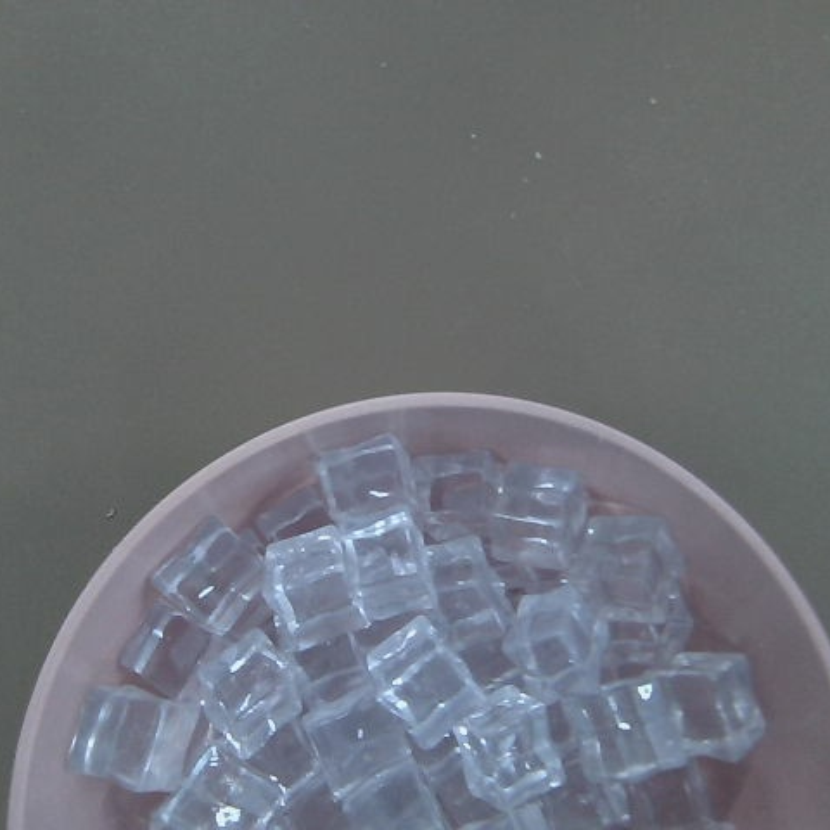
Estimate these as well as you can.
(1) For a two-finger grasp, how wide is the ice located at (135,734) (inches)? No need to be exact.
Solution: 1
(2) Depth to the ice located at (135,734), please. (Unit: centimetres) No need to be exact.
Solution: 21
